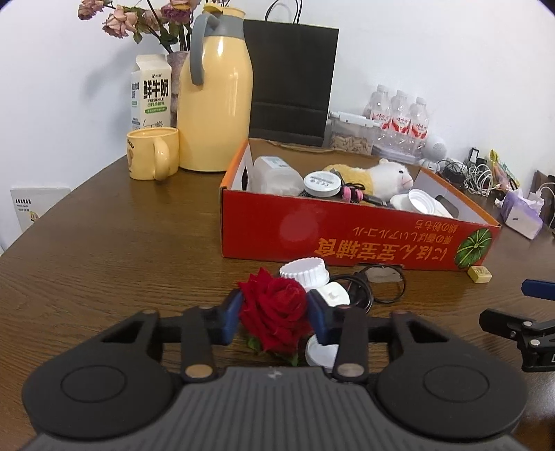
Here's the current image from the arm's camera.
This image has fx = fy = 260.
- straight-line distance the spot at (443, 235) to the spot at (165, 290) (cm): 26.9
- the spot at (165, 290) depth from viewpoint (cm): 19.6
- the spot at (443, 235) camera range (cm): 22.8
- the spot at (406, 122) rearward offset from the spot at (209, 286) (cm): 38.0
- the spot at (479, 305) depth (cm): 20.9
- the spot at (479, 305) distance from the spot at (209, 286) (cm): 27.9
